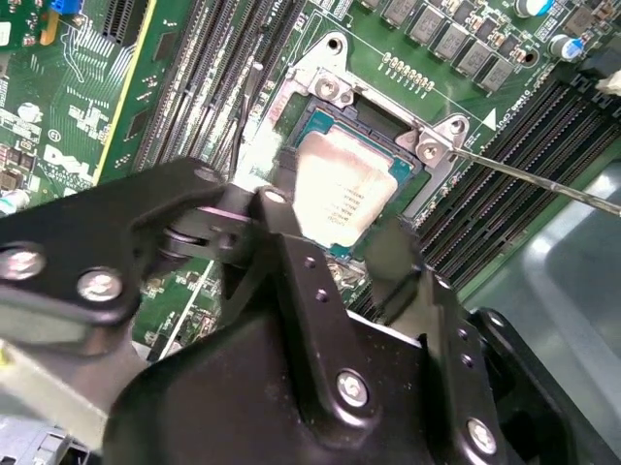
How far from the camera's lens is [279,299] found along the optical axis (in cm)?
7.8

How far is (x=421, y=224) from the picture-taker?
0.17 metres

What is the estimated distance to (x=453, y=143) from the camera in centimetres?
14.9

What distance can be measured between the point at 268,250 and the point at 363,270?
10.1cm

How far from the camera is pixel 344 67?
0.455ft

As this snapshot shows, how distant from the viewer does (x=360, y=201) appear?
0.16m

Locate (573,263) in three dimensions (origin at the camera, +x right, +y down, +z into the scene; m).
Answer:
(0.105, 0.013, 0.151)

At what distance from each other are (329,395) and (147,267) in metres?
0.06

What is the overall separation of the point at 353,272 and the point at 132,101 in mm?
117

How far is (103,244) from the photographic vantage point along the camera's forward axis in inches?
2.70

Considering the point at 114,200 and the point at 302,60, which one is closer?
the point at 114,200

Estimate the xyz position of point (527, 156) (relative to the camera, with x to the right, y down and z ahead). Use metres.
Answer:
(0.085, -0.029, 0.149)

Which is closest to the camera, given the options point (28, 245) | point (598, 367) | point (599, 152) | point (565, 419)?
point (28, 245)

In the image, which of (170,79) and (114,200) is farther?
(170,79)

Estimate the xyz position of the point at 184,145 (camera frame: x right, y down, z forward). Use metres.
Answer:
(-0.050, -0.034, 0.155)

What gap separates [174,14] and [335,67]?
0.06 m

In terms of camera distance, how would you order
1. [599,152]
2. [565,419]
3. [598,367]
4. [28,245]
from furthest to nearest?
[599,152], [598,367], [565,419], [28,245]

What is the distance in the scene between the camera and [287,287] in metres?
0.08

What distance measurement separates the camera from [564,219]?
16.4cm

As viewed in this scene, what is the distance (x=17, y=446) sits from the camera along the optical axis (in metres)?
0.21

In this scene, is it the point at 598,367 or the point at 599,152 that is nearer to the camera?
the point at 598,367

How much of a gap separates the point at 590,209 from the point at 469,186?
5.2 centimetres

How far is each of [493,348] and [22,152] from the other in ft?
0.64
